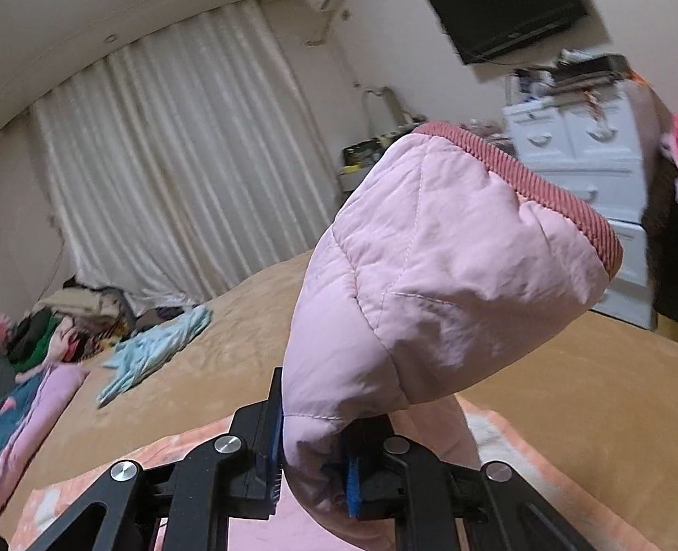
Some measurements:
[request] Of the two, the surface at (35, 262) and the surface at (554, 389), which is closest to the camera?
A) the surface at (35, 262)
B) the surface at (554, 389)
[reply] B) the surface at (554, 389)
[request] What's the distance to the surface at (312, 188) from the camera position?
A) 2.68 m
B) 0.75 m
C) 1.42 m
[reply] A) 2.68 m
[request] Give the depth of the surface at (140, 314) relative to the camera.
A) 2.31 m
B) 4.76 m
[reply] A) 2.31 m
[request] How far off is the surface at (326, 371) from whoever took this picture?
A) 0.15 m
B) 0.08 m
[reply] B) 0.08 m
